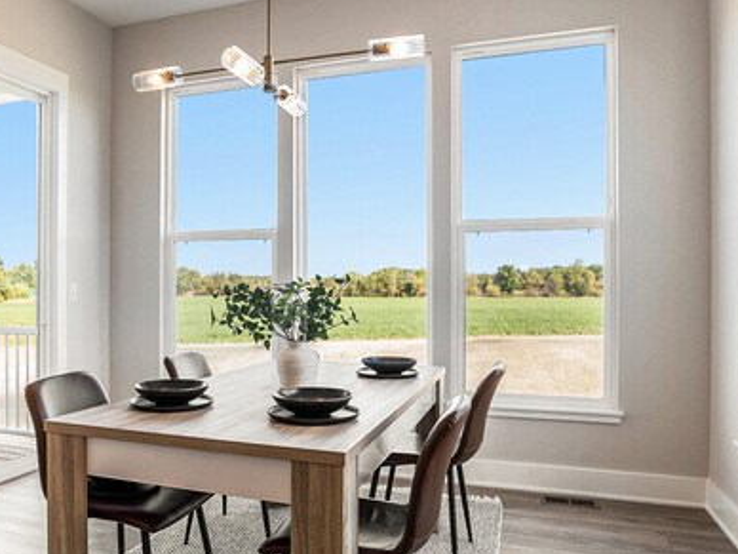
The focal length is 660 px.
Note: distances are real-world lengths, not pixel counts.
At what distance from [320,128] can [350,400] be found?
2455 mm

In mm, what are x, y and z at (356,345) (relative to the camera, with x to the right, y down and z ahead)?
(-90, 431, 4159)

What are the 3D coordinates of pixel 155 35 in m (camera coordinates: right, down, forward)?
(-1.48, -1.67, 4.41)

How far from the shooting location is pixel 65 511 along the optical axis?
1.71 m

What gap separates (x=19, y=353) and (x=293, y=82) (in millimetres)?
2489

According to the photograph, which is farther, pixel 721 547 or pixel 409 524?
pixel 721 547

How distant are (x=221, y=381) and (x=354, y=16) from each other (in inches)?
99.9

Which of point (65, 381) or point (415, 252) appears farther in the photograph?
point (415, 252)

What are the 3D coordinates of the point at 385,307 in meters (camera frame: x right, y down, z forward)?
(0.08, 0.19, 4.06)

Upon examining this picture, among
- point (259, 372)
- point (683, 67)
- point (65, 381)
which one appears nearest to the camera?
point (65, 381)

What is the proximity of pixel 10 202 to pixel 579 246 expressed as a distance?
3.32 meters

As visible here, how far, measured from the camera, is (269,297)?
2.26 m

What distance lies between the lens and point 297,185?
13.7 feet

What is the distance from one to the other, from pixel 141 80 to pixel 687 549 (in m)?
3.03

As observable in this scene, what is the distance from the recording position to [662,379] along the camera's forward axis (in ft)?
12.0

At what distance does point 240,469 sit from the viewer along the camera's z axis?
1.61 metres

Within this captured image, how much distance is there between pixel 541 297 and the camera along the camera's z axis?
12.6ft

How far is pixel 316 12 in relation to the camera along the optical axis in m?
4.10

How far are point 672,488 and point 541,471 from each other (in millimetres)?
630

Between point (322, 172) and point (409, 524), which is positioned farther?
point (322, 172)

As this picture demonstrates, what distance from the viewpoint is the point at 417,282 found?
4.00 meters

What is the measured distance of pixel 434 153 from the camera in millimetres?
3940

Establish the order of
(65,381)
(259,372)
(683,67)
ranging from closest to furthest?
(65,381) → (259,372) → (683,67)
